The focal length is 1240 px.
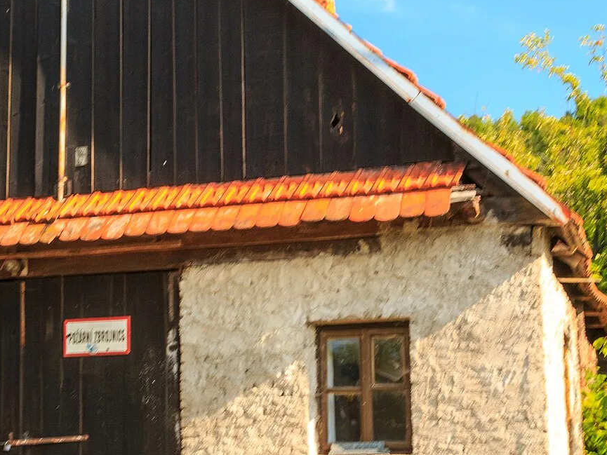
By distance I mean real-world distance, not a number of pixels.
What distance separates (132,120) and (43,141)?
3.09ft

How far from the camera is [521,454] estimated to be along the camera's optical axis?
32.2 feet

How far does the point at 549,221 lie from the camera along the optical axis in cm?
982

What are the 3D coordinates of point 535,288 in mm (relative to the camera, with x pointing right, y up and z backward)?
(1811, -475, -9943)

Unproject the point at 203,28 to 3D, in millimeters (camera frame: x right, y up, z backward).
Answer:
(-912, 1827, -11278)

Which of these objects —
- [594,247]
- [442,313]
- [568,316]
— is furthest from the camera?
[594,247]

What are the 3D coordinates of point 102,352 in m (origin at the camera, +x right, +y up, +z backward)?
(-1.81, -1.13, -11.11)

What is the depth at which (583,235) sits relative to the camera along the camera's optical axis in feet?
35.8

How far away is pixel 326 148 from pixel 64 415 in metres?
3.37

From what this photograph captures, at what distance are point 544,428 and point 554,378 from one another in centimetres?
97

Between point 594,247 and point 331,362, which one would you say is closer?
point 331,362

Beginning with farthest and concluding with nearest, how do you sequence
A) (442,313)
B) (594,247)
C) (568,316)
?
(594,247), (568,316), (442,313)

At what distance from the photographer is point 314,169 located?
10.7 m

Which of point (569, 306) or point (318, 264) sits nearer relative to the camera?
point (318, 264)

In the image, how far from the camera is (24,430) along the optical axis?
11.2 meters

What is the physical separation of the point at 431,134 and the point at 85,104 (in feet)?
11.0

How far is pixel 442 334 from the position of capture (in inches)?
400

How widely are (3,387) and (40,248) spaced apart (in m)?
1.40

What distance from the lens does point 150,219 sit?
1067 cm

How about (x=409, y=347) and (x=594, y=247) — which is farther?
(x=594, y=247)

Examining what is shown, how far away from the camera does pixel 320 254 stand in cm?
1053

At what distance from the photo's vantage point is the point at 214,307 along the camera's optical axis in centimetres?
1077

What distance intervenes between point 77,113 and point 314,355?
330cm
